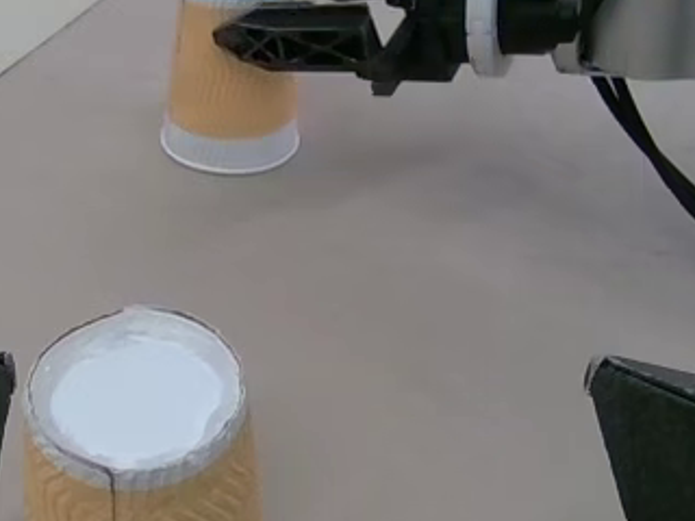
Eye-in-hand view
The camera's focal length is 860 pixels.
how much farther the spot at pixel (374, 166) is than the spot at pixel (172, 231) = 6.3 centimetres.
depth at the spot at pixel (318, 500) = 27.2 centimetres.
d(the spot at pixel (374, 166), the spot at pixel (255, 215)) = 7.6 centimetres.
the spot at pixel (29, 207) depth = 37.6 centimetres.
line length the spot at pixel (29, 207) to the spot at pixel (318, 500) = 19.7 centimetres.
